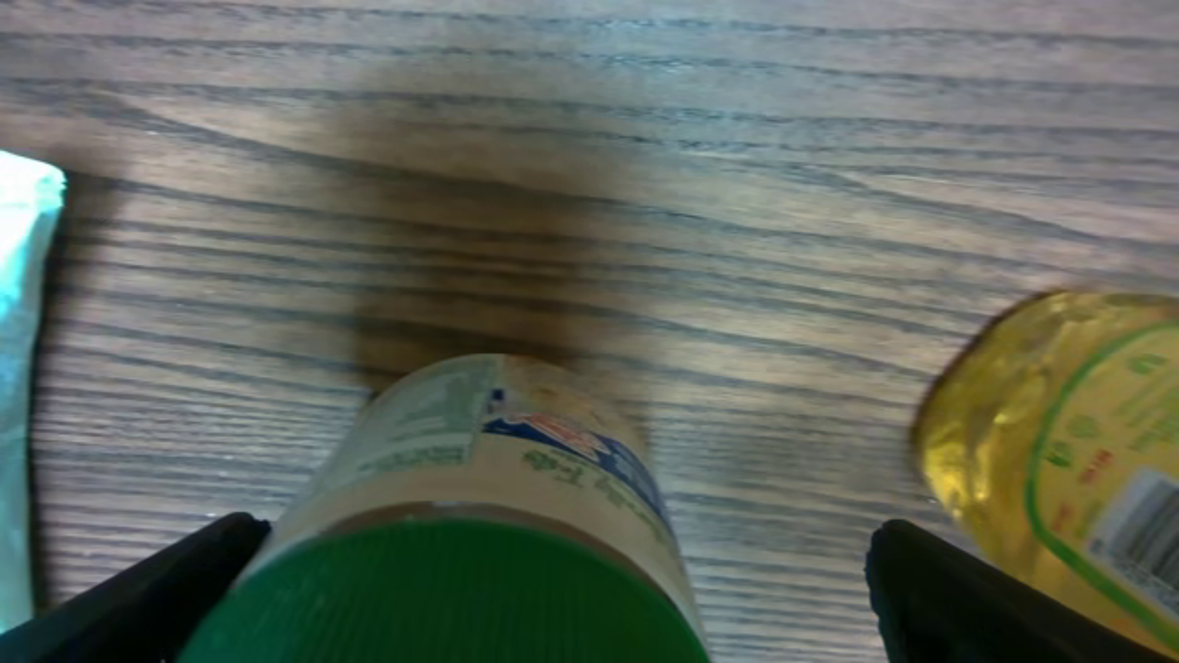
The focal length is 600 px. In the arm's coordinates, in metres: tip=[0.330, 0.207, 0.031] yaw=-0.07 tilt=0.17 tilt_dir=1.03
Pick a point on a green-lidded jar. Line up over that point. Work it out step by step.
Green-lidded jar: at (472, 542)
Where the gripper would land: (570, 441)
Gap right in the image ≈ -0.013 m
Gap up in the image ≈ 0.020 m (measured in the arm's xy plane; from this camera angle, the point appears below the landing spot)
Image right, in the arm's axes = (cos(yaw), sin(yaw)) = (cos(-0.07), sin(-0.07)) = (0.998, -0.070)
Image up, in the arm's axes = (-sin(yaw), cos(yaw)) = (0.070, 0.998)
Move = gap right × image right + gap up × image up = -0.013 × (0.998, -0.070) + 0.020 × (0.070, 0.998) = (-0.012, 0.021) m
New position = tip + move = (0.330, 0.207) + (-0.012, 0.021) = (0.318, 0.228) m
Distance to move = √((-0.012)² + 0.021²) = 0.024 m
Lined up before moving (within 0.02 m)? 0.024 ≥ 0.02, so no
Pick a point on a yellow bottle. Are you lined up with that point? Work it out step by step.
Yellow bottle: at (1050, 417)
Where the gripper would land: (570, 441)
Gap right in the image ≈ 0.084 m
Gap up in the image ≈ 0.015 m
Image right, in the arm's axes = (cos(yaw), sin(yaw)) = (cos(-0.07), sin(-0.07)) = (0.998, -0.070)
Image up, in the arm's axes = (-sin(yaw), cos(yaw)) = (0.070, 0.998)
Move = gap right × image right + gap up × image up = 0.084 × (0.998, -0.070) + 0.015 × (0.070, 0.998) = (0.085, 0.009) m
New position = tip + move = (0.330, 0.207) + (0.085, 0.009) = (0.415, 0.216) m
Distance to move = √(0.085² + 0.009²) = 0.085 m
Lined up (within 0.02 m)? 0.085 ≥ 0.02, so no
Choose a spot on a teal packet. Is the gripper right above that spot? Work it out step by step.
Teal packet: at (30, 177)
Where the gripper would land: (570, 441)
Gap right in the image ≈ -0.085 m
Gap up in the image ≈ 0.057 m
Image right, in the arm's axes = (cos(yaw), sin(yaw)) = (cos(-0.07), sin(-0.07)) = (0.998, -0.070)
Image up, in the arm's axes = (-sin(yaw), cos(yaw)) = (0.070, 0.998)
Move = gap right × image right + gap up × image up = -0.085 × (0.998, -0.070) + 0.057 × (0.070, 0.998) = (-0.081, 0.063) m
New position = tip + move = (0.330, 0.207) + (-0.081, 0.063) = (0.249, 0.270) m
Distance to move = √((-0.081)² + 0.063²) = 0.103 m
Lined up (within 0.02 m)? 0.103 ≥ 0.02, so no
